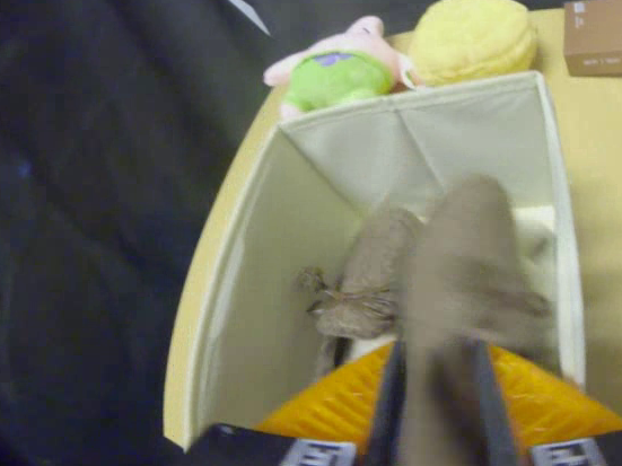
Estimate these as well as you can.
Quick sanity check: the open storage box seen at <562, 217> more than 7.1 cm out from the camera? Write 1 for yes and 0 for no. 1
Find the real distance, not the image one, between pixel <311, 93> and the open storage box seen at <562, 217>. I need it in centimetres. The distance is about 42.8 cm.
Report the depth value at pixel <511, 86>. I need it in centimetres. Around 17.6 cm.
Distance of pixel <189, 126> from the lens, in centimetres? I'd say 74.1 cm.
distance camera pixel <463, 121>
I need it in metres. I'd say 0.218 m.
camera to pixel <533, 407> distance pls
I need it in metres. I'd estimate 0.080 m.
